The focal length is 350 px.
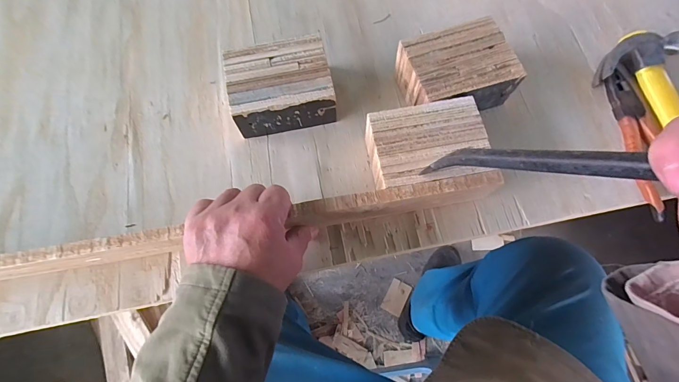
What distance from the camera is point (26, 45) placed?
514 mm

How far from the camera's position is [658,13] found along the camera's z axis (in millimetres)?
496

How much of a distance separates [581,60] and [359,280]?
29.37 inches

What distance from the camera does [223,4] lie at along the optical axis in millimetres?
522

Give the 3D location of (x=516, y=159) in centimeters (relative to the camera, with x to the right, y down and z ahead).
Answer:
(12.5, -2.2, 24.7)

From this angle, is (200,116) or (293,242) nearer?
(293,242)

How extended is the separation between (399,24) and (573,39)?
9.43 inches

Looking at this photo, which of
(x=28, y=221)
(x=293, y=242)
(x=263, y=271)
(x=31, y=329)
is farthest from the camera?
(x=28, y=221)

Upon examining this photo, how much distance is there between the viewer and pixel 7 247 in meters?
0.422

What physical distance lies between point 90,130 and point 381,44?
0.409 m

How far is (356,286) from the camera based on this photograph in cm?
100.7

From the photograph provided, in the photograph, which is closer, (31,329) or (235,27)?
(31,329)

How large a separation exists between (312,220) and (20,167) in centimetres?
41.0

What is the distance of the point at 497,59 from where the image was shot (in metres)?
0.403

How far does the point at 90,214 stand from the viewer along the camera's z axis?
426 mm

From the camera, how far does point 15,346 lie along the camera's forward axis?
112.5cm

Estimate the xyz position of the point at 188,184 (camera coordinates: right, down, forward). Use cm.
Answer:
(-18.6, -0.8, 43.1)

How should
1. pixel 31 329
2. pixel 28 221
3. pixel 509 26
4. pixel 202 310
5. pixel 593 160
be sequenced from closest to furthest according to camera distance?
pixel 593 160 < pixel 202 310 < pixel 31 329 < pixel 28 221 < pixel 509 26

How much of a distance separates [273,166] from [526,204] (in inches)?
12.04

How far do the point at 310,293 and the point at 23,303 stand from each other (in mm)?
687

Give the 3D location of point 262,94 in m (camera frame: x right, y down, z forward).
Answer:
(-0.088, -0.110, 0.398)

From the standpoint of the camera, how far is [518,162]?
0.245 m
